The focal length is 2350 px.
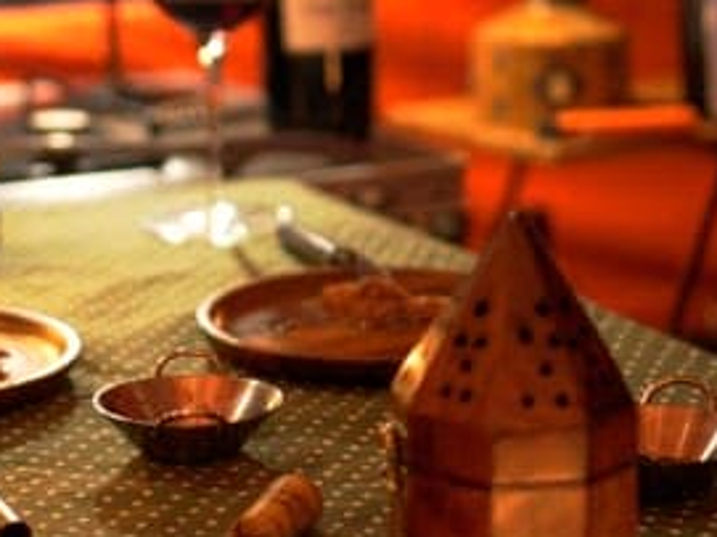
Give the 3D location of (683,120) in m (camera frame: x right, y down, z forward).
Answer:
(0.45, -0.21, 3.28)

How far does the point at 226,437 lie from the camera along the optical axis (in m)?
1.23

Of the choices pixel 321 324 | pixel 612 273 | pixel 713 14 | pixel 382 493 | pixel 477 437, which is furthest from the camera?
pixel 612 273

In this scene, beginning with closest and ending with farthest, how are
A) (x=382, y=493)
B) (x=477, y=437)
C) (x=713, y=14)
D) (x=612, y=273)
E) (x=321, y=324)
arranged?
(x=477, y=437) → (x=382, y=493) → (x=321, y=324) → (x=713, y=14) → (x=612, y=273)

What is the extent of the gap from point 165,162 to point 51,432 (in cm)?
112

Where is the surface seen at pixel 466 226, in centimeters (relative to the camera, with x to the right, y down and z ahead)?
(11, -4, 250)

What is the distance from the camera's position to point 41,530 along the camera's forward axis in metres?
1.14

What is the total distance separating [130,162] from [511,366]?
4.66ft

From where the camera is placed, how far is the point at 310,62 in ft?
8.36

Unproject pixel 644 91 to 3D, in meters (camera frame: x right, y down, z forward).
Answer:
(0.44, -0.27, 3.64)

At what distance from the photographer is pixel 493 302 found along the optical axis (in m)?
1.01

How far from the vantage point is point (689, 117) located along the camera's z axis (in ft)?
10.8

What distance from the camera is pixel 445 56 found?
16.6 feet

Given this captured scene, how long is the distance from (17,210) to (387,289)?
22.0 inches

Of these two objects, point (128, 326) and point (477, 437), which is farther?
point (128, 326)

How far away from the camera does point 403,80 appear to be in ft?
16.5

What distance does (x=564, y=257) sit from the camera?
4.62 metres

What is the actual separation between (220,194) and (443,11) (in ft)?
10.3

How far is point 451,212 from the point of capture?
8.07 ft

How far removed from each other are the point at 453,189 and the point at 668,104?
1.06 m

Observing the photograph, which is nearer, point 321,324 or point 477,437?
point 477,437

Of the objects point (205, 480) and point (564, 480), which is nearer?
point (564, 480)

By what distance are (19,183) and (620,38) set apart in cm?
141
